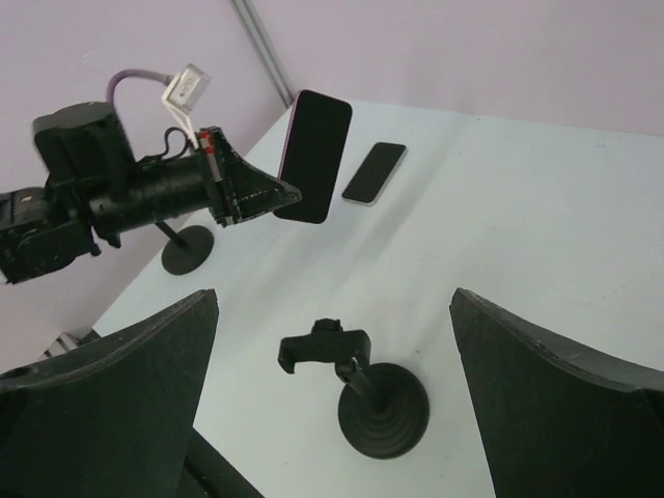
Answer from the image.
the phone at (319, 127) offset from gripper (L/R) ... Left 2 centimeters.
the phone at (319, 127) forward separation from the fingertips along the gripper's axis ... 31 centimeters.
